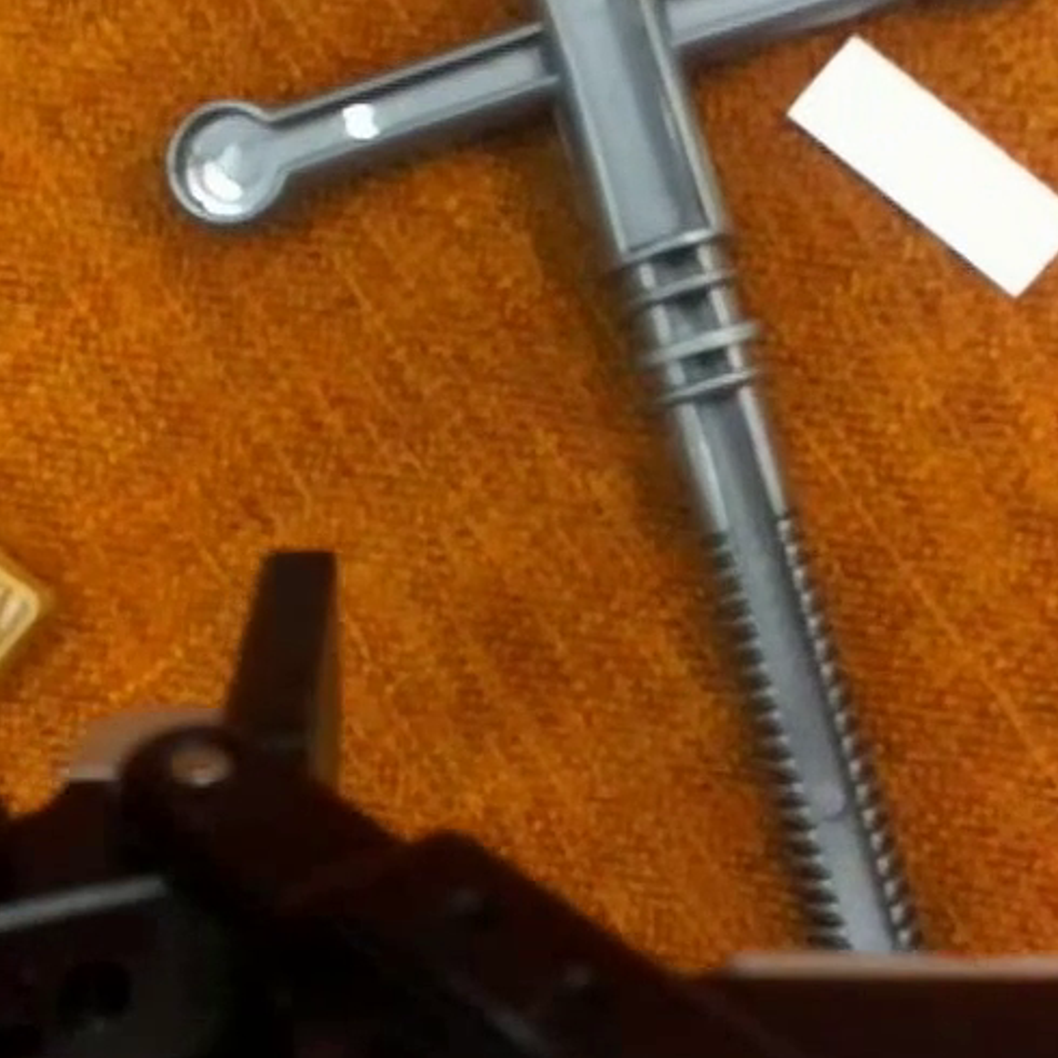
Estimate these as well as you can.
3 cm of clearance, enough for the white strip located at (873,115)?
a: No
b: Yes
Answer: b
What size is the white strip located at (873,115) along its longest edge?
a: 4 cm
b: 7 cm
Answer: a
How far is the white strip located at (873,115) from me, looking through this camera?
a: 20 cm
b: 2 cm
c: 9 cm
d: 4 cm
Answer: a
